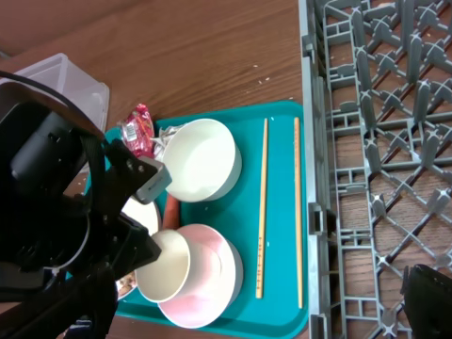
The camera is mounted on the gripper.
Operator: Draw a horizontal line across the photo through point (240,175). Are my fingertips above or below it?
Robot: In the photo, the fingertips are below point (240,175).
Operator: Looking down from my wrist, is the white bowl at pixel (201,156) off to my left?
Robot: yes
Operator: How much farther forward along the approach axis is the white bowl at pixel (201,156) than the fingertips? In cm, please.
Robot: Measured along the approach axis, the fingertips are short of the white bowl at pixel (201,156) by 32.8 centimetres.
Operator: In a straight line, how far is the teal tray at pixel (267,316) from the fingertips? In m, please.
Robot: The teal tray at pixel (267,316) lies roughly 0.308 metres from the fingertips.
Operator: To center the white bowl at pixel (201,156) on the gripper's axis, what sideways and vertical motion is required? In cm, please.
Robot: The alignment correction needed for the white bowl at pixel (201,156) in the gripper's own frame is 8.6 centimetres to the left and 9.4 centimetres down.
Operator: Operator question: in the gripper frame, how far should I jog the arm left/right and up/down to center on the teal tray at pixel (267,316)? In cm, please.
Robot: The alignment correction needed for the teal tray at pixel (267,316) in the end effector's frame is 0.8 centimetres to the right and 24.4 centimetres down.
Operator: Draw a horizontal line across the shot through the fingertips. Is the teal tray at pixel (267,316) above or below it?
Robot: In the shot, the teal tray at pixel (267,316) is below the fingertips.
